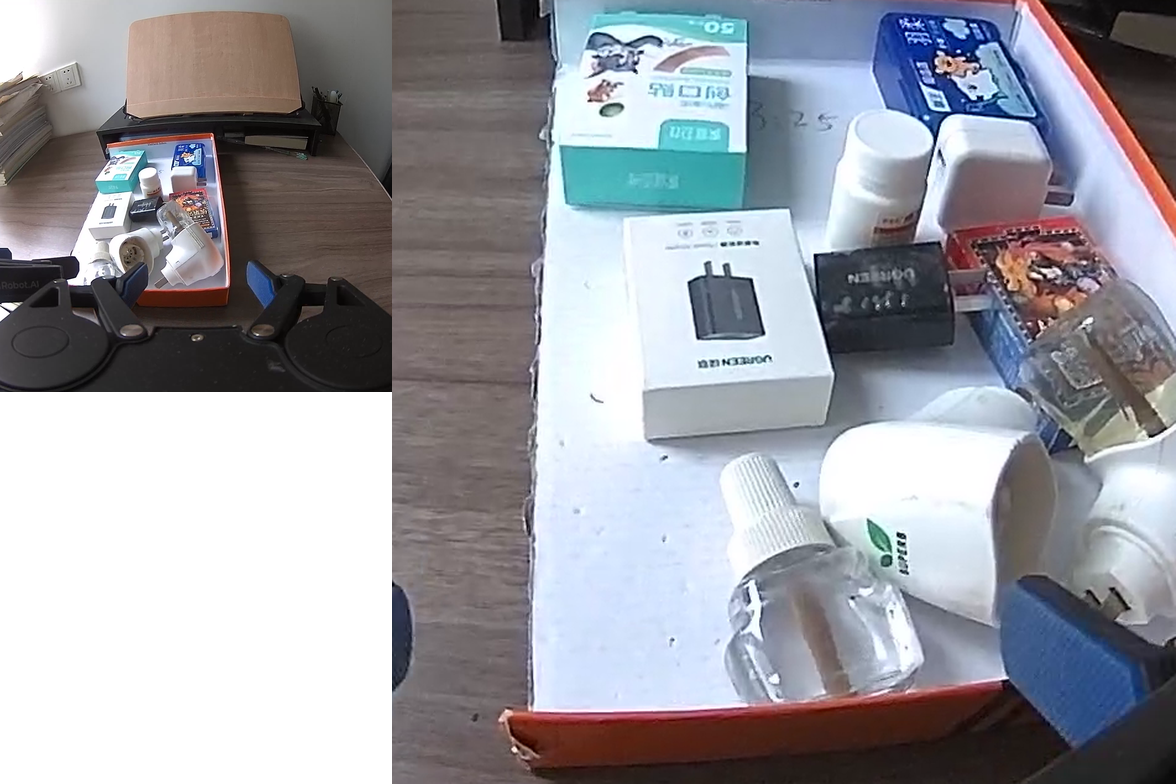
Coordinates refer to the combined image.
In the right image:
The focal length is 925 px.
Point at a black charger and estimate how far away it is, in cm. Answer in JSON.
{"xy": [886, 299], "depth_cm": 29.5}
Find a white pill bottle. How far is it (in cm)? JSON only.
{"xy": [879, 176], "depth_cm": 29.7}
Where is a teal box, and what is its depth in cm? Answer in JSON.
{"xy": [659, 111], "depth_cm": 34.2}
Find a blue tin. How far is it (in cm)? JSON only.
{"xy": [953, 76], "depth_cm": 36.8}
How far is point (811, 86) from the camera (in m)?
0.411
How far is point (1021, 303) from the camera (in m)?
0.304
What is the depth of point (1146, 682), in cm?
9.4
